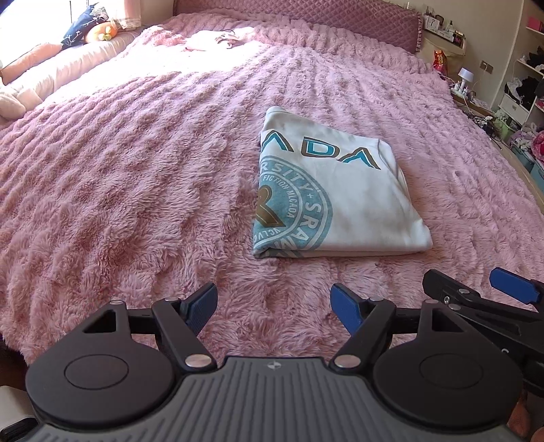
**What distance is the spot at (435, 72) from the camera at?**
Around 124.9 cm

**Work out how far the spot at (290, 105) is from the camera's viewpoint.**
Around 60.9 cm

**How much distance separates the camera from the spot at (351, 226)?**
Around 32.8 cm

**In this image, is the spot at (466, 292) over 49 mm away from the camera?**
Yes

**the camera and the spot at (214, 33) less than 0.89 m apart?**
No

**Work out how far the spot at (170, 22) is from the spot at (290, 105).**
Around 149.7 cm

